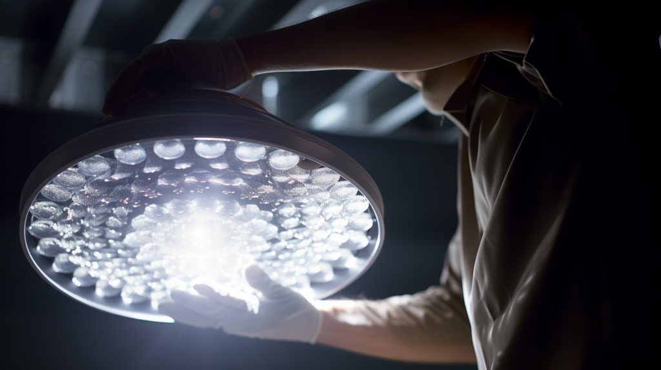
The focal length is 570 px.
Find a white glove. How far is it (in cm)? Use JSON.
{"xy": [247, 321], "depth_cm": 68.2}
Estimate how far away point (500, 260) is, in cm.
45.4
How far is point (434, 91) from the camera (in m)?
0.56
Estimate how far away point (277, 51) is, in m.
0.44
